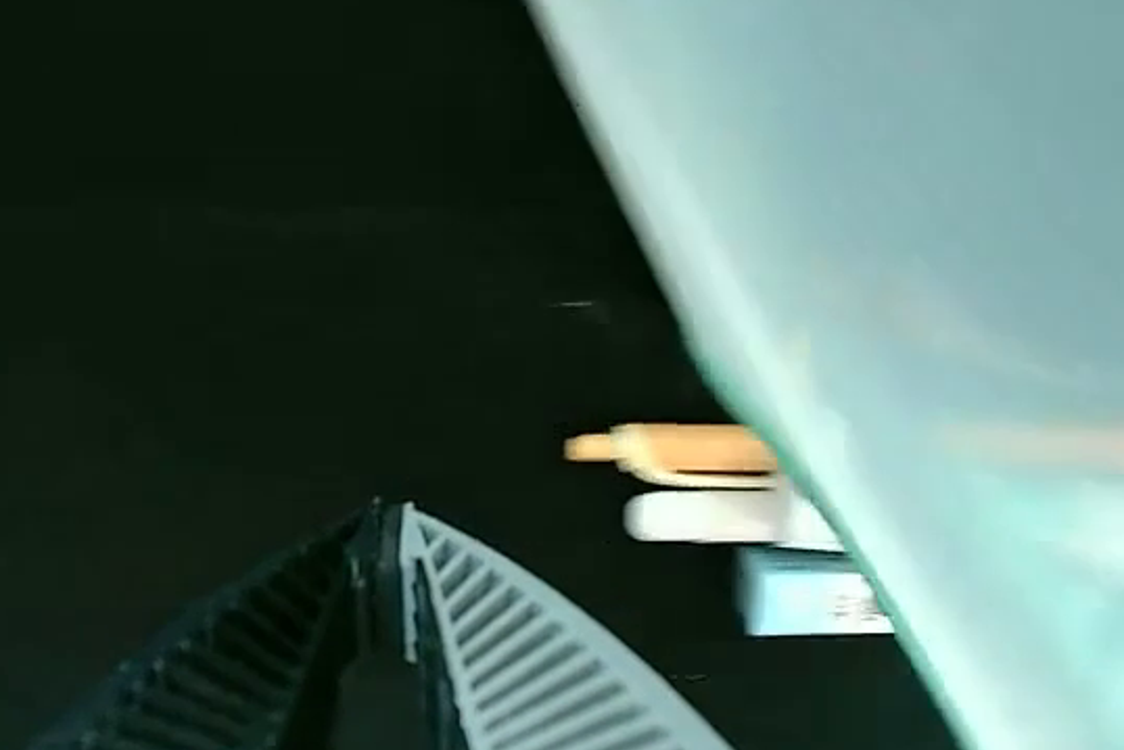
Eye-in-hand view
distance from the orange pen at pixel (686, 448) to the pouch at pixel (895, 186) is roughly 7.3 cm
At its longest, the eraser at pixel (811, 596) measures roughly 3.2 cm.
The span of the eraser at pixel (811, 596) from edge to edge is 2.1 cm.
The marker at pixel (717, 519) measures 1.2 cm across.
